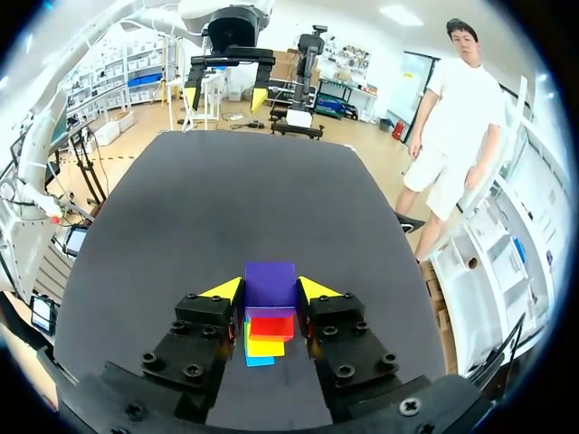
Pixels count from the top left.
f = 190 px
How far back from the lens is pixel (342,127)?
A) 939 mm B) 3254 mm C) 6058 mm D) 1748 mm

B) 3254 mm

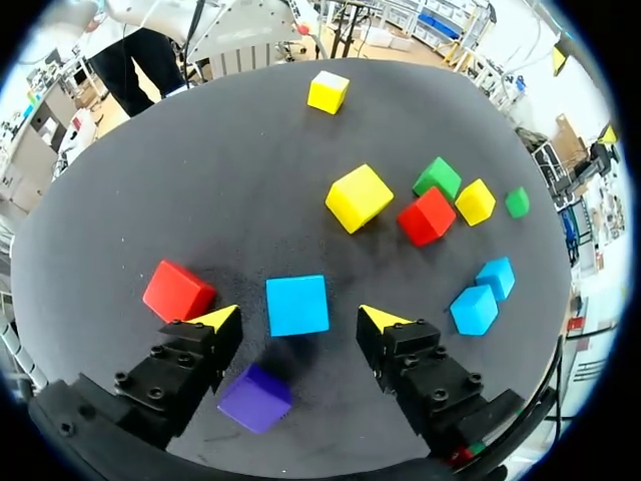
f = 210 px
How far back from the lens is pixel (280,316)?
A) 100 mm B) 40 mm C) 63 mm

A) 100 mm

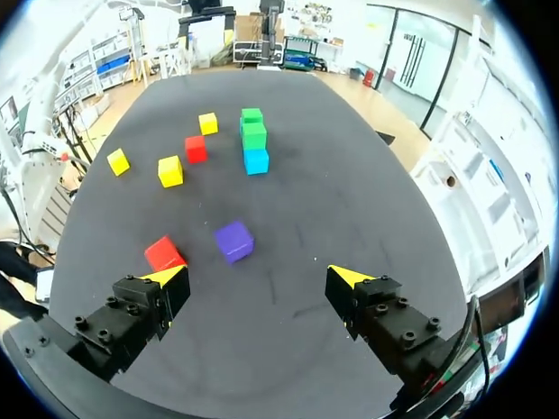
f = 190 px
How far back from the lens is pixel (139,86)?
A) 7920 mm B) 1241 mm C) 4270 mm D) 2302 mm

D) 2302 mm

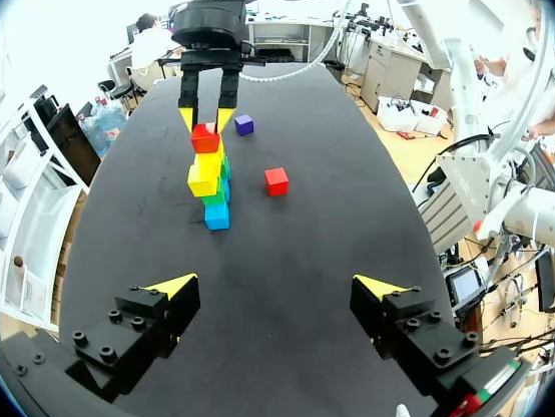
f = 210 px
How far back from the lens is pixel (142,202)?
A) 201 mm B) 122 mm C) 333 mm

C) 333 mm

